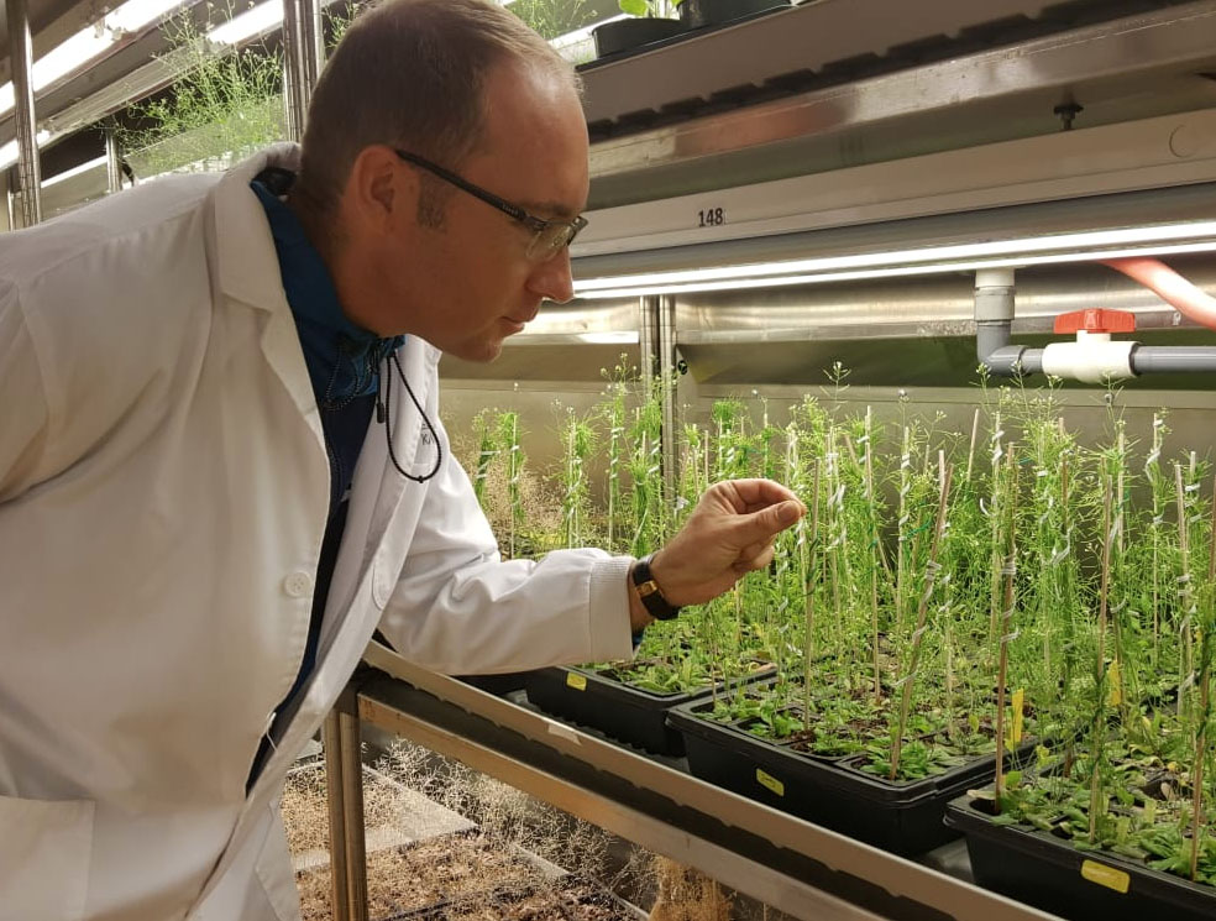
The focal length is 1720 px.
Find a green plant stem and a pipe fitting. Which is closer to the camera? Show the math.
Green plant stem: at (1100, 663), depth ≈ 135.8 cm
Pipe fitting: at (995, 322), depth ≈ 165.5 cm
Depths: 135.8 < 165.5
Answer: green plant stem
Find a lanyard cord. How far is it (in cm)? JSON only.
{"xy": [388, 418], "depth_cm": 147.5}
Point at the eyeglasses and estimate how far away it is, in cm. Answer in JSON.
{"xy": [538, 225], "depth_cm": 126.4}
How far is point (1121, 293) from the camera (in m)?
1.70
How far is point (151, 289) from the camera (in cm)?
126.2
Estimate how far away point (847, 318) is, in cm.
196.6
